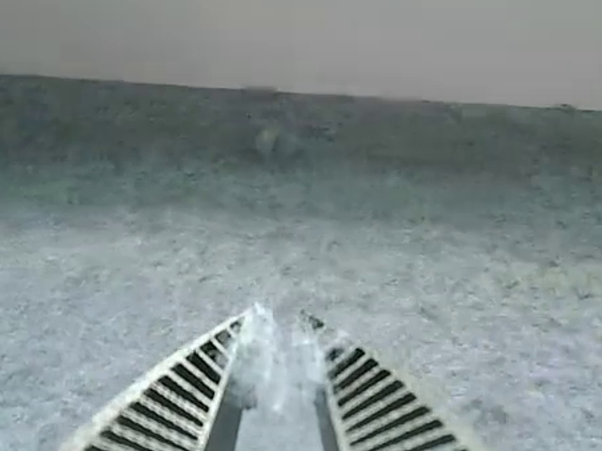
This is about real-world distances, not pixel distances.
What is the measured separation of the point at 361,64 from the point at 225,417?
40.6 centimetres

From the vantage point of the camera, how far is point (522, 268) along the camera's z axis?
13.44 inches

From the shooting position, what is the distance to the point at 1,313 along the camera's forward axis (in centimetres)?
30.8

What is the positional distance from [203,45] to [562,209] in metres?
0.288

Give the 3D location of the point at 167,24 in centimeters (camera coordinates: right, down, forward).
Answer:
(-10.2, -15.4, 46.1)

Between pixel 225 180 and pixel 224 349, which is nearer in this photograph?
pixel 224 349

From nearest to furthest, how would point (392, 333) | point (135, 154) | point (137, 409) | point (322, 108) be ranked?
point (137, 409) < point (392, 333) < point (135, 154) < point (322, 108)

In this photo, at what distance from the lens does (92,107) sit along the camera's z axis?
46.4 centimetres

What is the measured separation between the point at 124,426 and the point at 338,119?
384 mm

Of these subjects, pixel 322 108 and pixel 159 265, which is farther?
pixel 322 108

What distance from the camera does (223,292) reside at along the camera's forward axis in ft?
1.060

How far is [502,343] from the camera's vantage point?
301 mm

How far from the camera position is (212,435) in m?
0.098

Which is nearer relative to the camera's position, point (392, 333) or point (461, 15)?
point (392, 333)

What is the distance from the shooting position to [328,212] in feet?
1.232

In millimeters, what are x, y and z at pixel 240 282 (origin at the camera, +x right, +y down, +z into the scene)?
(-33, 31, 329)

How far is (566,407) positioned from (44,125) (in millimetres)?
386

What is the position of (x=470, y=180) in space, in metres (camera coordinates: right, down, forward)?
(0.113, -0.030, 0.402)

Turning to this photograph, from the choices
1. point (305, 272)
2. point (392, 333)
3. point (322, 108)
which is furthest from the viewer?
point (322, 108)

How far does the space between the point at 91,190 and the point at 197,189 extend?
0.224 feet

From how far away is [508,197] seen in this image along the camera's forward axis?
389 millimetres

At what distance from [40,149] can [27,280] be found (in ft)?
0.424

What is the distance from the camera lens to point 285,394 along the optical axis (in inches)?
4.57
